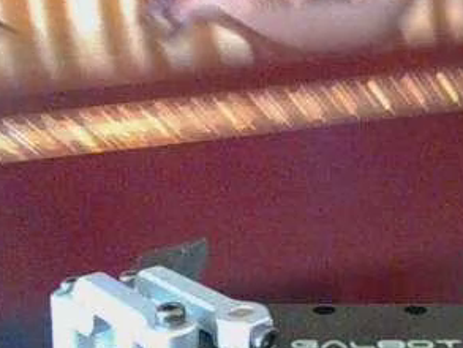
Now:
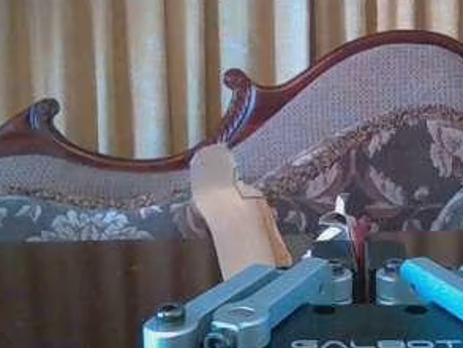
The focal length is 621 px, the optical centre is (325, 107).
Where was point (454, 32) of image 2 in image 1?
out of view
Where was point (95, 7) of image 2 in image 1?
out of view
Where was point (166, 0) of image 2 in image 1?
out of view
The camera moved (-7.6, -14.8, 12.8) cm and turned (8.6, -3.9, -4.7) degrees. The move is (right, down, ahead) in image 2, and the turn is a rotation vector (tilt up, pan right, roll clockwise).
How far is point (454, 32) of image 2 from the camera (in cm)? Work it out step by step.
Match in image 1: out of view, so can't triangulate
Depth by eye ≈ 243.1 cm
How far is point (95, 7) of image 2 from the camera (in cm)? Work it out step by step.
Match in image 1: out of view, so can't triangulate
Depth by eye ≈ 231.4 cm
